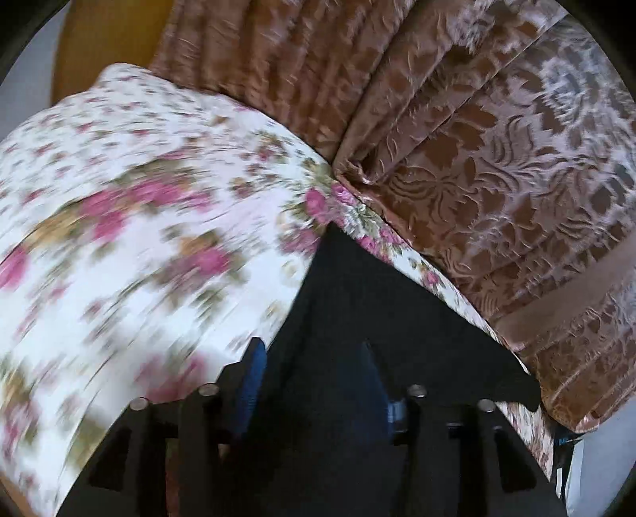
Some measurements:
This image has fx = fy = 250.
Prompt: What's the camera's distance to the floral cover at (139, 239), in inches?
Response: 7.3 in

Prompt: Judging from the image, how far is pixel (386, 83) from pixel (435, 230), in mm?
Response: 268 mm

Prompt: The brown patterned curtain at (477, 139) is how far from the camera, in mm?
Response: 261 mm

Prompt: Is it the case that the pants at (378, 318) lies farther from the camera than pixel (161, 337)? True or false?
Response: true

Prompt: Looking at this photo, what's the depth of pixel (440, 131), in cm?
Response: 29.1 cm

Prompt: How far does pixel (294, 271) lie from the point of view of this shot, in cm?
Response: 26.6 cm

